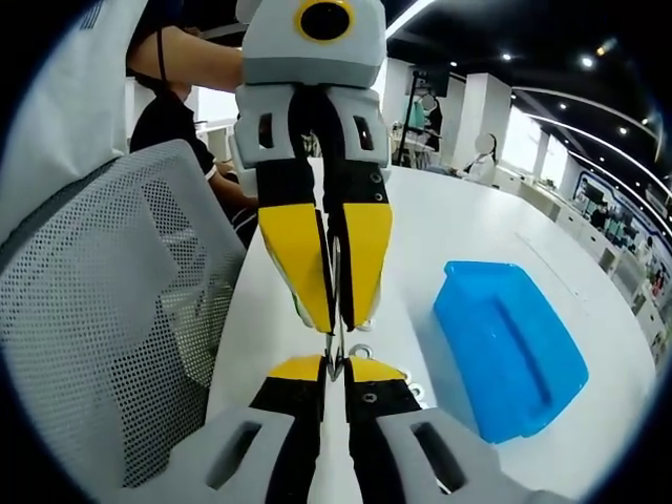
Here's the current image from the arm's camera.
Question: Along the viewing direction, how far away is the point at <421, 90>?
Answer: Around 146.6 centimeters.

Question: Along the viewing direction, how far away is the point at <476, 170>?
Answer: Around 182.8 centimeters.

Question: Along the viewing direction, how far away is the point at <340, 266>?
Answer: Around 8.4 centimeters.

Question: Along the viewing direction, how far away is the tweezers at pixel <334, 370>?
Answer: Around 11.1 centimeters.

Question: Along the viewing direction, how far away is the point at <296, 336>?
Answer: Around 17.1 centimeters.

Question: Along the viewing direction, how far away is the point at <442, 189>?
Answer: Around 59.9 centimeters.

